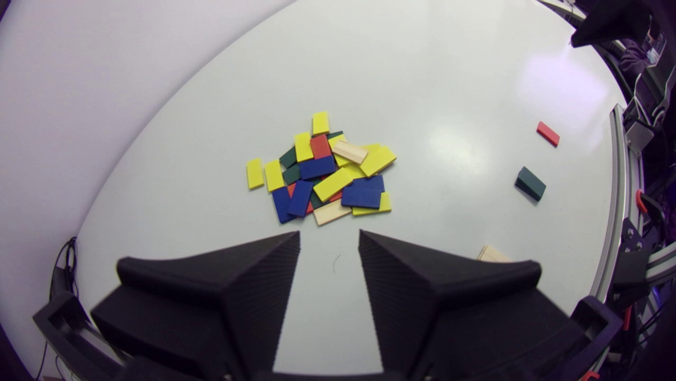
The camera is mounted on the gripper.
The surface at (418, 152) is 0.0 centimeters above the table.
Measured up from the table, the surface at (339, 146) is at 1.6 centimeters.
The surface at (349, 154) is 1.5 centimeters above the table.
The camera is 25.3 centimeters above the table.
